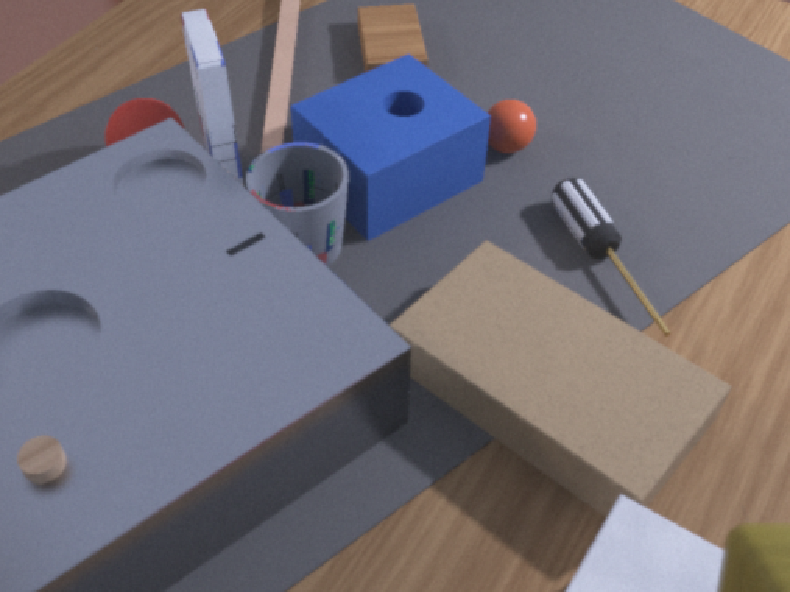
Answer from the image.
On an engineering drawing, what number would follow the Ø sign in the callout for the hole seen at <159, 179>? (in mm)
~43mm
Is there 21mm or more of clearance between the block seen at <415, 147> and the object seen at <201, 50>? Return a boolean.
true
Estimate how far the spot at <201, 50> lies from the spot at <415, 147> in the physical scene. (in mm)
~112mm
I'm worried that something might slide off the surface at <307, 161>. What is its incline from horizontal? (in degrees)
~85 deg
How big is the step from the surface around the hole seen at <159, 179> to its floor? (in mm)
~6mm
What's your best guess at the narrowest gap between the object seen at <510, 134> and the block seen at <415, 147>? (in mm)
~15mm
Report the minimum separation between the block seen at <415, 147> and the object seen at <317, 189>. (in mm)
~5mm
